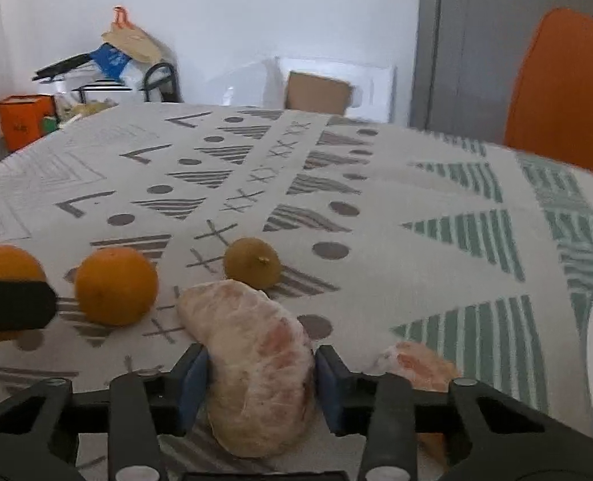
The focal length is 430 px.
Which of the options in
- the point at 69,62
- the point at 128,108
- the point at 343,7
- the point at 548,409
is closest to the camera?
the point at 548,409

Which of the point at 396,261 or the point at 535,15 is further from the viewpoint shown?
the point at 535,15

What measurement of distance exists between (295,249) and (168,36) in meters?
1.769

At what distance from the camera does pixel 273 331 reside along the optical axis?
0.131 m

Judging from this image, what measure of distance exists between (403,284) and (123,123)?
0.341 m

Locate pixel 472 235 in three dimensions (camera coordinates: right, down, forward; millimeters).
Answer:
(106, -4, 242)

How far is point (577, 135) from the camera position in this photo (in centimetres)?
49.3

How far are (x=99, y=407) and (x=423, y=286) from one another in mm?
164

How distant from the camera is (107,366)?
164 mm

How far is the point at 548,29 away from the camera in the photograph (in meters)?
0.476

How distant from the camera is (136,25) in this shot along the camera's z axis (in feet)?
5.414

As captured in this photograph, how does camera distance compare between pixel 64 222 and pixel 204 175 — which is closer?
pixel 64 222

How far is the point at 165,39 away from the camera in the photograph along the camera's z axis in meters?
1.655

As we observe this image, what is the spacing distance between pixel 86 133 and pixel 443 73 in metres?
1.342

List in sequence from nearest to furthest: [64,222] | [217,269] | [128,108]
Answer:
[217,269] → [64,222] → [128,108]

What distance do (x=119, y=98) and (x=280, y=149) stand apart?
161.1cm

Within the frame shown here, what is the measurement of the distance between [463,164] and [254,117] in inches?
7.83

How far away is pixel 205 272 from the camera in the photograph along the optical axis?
0.214 metres

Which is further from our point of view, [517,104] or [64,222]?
[517,104]

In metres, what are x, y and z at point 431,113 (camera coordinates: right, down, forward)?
(0.507, -0.473, 1.488)

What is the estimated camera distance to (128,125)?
0.404 meters

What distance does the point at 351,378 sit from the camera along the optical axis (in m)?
0.100

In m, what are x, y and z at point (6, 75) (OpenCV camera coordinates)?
(-1.745, -1.038, 2.022)
